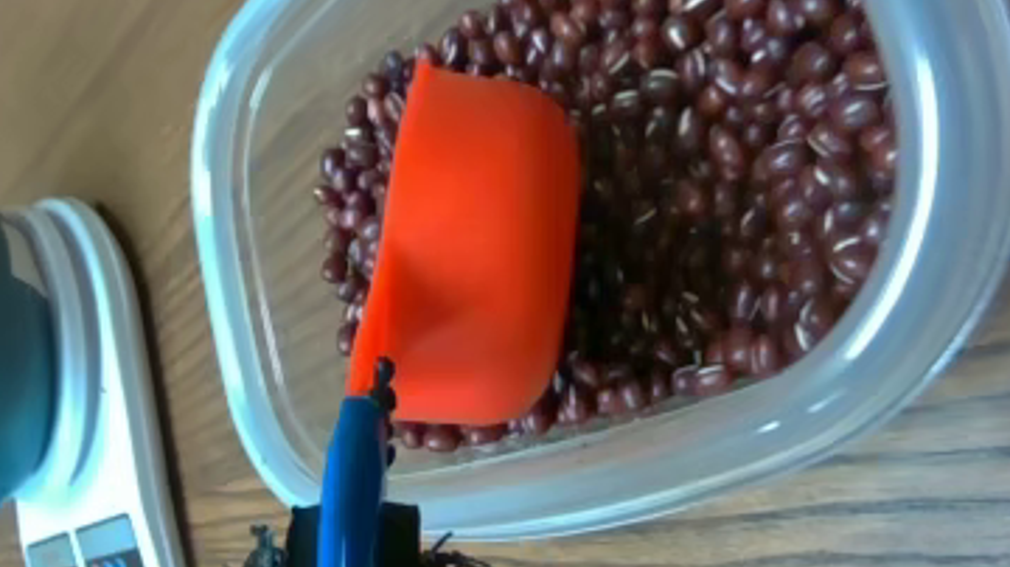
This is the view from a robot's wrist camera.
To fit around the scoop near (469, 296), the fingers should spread 3 centimeters.
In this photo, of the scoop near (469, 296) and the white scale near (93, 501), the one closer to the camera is the scoop.
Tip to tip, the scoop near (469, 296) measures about 6 centimeters.
